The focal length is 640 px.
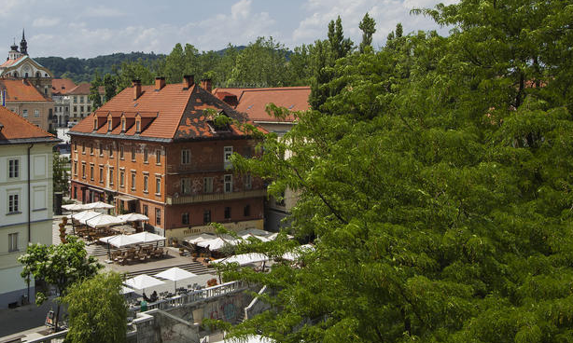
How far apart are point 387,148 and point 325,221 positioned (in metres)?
2.22

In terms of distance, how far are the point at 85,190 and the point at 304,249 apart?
4714 centimetres

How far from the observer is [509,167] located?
14.1m

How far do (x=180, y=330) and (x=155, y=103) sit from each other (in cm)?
2600

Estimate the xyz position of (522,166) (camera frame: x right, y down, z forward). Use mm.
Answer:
(5102, -132, 14595)

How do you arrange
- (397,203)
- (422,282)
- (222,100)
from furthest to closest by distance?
1. (222,100)
2. (397,203)
3. (422,282)

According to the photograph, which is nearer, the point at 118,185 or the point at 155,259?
the point at 155,259

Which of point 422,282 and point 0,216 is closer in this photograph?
point 422,282

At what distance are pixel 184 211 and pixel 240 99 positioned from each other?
2690 centimetres

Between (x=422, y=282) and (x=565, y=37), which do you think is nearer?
(x=422, y=282)

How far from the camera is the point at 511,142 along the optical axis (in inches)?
604

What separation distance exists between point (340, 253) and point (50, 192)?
26797mm

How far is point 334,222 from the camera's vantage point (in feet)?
44.0

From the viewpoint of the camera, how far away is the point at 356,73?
21.6 meters

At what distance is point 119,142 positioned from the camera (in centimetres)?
5226

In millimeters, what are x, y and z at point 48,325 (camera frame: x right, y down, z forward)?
(-11403, 7411, 29946)

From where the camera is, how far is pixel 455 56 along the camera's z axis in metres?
17.1

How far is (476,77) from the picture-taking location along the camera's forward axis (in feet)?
56.3

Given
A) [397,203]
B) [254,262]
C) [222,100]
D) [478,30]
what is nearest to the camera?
[397,203]

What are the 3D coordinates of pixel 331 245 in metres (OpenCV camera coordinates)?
(0.88, 1.47, 12.99)

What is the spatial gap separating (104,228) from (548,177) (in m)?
38.2

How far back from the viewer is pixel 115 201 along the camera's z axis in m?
52.2

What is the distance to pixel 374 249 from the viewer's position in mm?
11754
